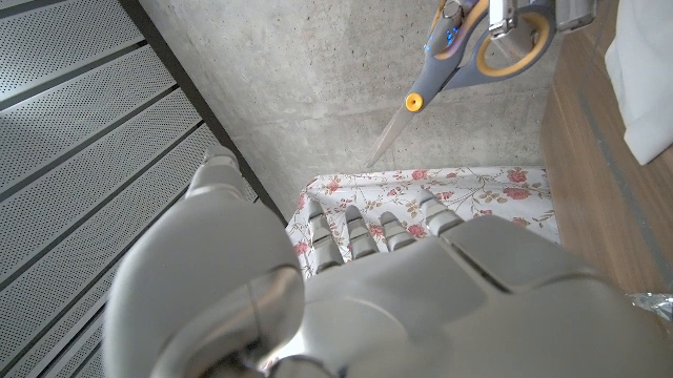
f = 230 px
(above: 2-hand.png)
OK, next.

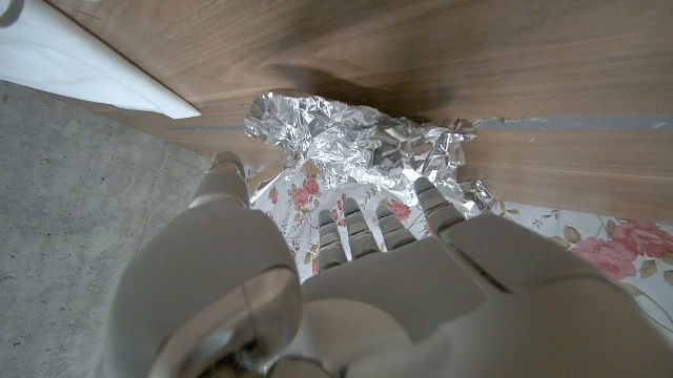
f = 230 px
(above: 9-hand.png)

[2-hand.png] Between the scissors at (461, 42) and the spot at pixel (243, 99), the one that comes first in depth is the scissors at (461, 42).
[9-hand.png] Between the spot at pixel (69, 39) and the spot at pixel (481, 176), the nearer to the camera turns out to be the spot at pixel (69, 39).
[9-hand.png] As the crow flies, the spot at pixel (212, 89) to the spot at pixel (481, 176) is 35.1 centimetres.
